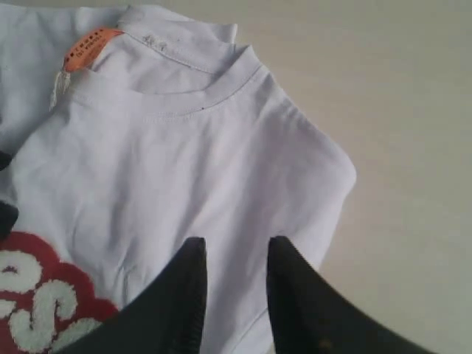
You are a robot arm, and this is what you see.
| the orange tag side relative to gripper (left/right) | Left. |
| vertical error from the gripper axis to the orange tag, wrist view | Up by 5.5 cm. |
